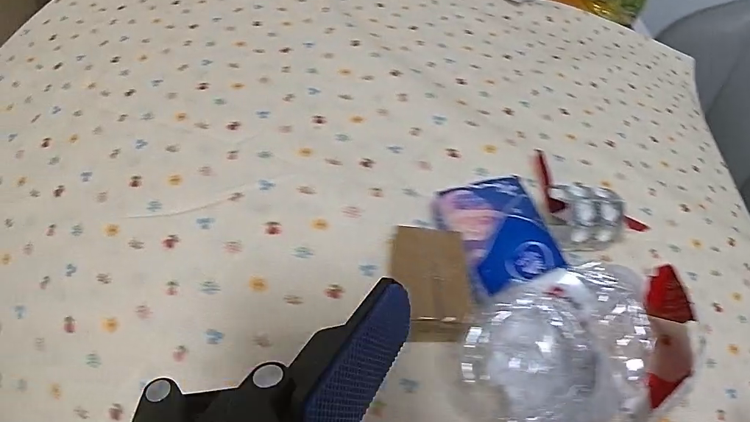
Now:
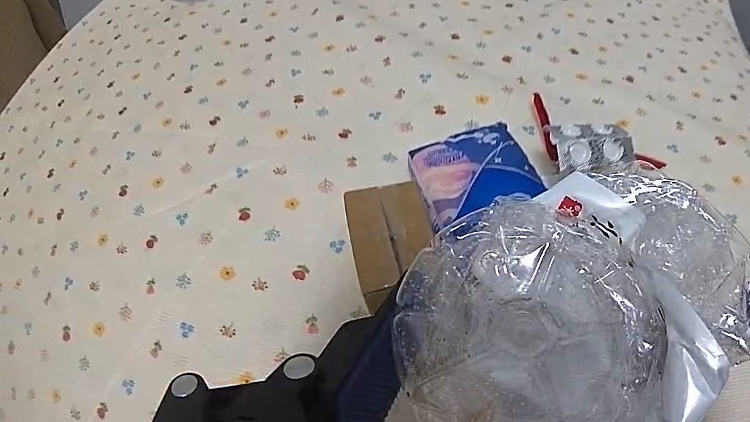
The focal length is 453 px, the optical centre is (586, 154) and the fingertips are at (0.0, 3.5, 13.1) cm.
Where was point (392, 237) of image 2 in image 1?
[436, 276]
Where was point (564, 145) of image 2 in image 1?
[574, 204]
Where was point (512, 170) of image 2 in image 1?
[529, 220]
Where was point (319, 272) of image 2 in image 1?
[352, 293]
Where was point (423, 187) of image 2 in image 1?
[455, 228]
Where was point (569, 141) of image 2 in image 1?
[577, 200]
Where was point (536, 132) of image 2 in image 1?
[537, 186]
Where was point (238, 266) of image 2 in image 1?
[269, 278]
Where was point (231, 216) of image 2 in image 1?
[259, 227]
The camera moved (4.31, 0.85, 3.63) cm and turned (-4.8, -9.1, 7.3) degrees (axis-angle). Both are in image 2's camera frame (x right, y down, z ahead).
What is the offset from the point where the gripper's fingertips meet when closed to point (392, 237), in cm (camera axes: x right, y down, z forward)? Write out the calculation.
Match in image 1: (436, 276)
Lens distortion: significant, but it mostly cancels in the depth
Corrected for the turn = (436, 276) rotated by (4.8, 9.1, -7.3) degrees = (528, 245)
Disparity in x = 528 - 392 = 136 px
Pixels from centre = 528 - 586 = -58 px
Depth = (focal length * move right - pixels from centre * move ahead) / disparity = (453 * 4.31 - (-58) * 3.63) / 136 = (1952.43 - (-210.54)) / 136 = 2162.97 / 136 = 15.9 cm
Right of the camera ≈ -7.4 cm
Down from the camera ≈ 3.2 cm
From the fingertips = (right, down, depth) - fingertips = (-7.4, 3.2, 15.9) - (0.0, 3.5, 13.1) = (-7.4, -0.3, 2.8) cm
Would closing now pinch that exact spot? no
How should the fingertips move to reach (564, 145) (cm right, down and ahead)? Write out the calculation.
Match in image 1: (574, 204)
Lens distortion: small
Corrected for the turn = (574, 204) rotated by (4.8, 9.1, -7.3) degrees = (650, 163)
Disparity in x = 650 - 564 = 86 px
Pixels from centre = 650 - 586 = 64 px
Depth = (focal length * move right - pixels from centre * move ahead) / disparity = (453 * 4.31 - 64 * 3.63) / 86 = (1952.43 - 232.32) / 86 = 1720.11 / 86 = 20.0 cm
Right of the camera = (x - centre x) * depth / focal length = (564 - 586) * 20.0 / 453 = -1.0 cm
Down from the camera = (y - centre y) * depth / focal length = (145 - 154) * 20.0 / 453 = -0.4 cm
From the fingertips = (right, down, depth) - fingertips = (-1.0, -0.4, 20.0) - (0.0, 3.5, 13.1) = (-1.0, -3.9, 6.9) cm
Would closing now pinch that exact spot? no
